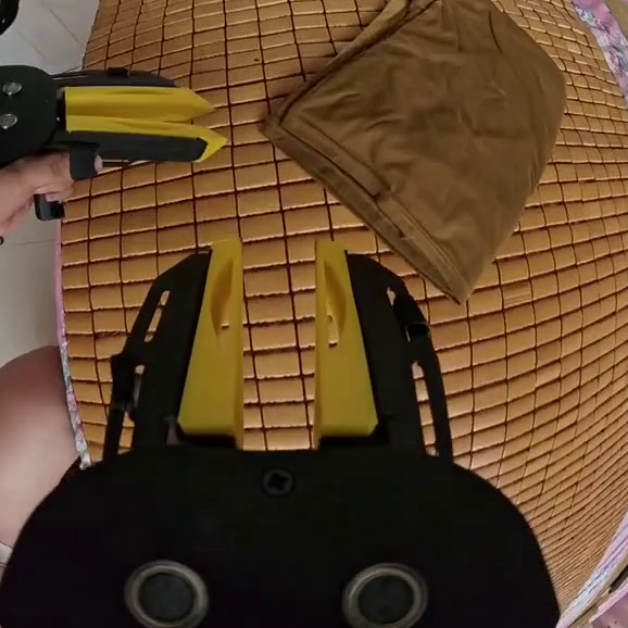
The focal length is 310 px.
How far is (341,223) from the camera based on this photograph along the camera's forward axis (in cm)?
24.1

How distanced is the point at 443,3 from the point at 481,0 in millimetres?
65

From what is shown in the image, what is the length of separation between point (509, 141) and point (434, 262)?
0.462 feet

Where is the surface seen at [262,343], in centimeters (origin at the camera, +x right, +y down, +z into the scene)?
(-4.2, 2.5, 25.1)

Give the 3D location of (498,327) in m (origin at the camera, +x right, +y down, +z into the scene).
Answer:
(0.171, 0.020, 0.263)

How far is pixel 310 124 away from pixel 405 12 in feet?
0.613

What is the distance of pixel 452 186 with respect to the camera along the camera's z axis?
22.5 cm

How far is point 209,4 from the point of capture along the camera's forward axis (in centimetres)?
20.4

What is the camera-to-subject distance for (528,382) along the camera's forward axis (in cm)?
26.9

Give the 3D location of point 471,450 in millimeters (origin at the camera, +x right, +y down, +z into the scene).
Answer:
(154, 139, 273)

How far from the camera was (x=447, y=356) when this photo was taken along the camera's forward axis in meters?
0.261

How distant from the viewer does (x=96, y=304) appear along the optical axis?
0.239 m

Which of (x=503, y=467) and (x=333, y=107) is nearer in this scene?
(x=333, y=107)

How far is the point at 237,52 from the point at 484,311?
341mm

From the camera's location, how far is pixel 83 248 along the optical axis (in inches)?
9.13

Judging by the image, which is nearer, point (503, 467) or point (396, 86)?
point (396, 86)

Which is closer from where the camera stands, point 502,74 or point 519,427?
point 502,74

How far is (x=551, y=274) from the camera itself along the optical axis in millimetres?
257

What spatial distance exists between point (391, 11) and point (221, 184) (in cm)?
25.9

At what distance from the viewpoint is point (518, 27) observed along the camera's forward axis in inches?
8.24

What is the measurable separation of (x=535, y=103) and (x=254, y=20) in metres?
0.309
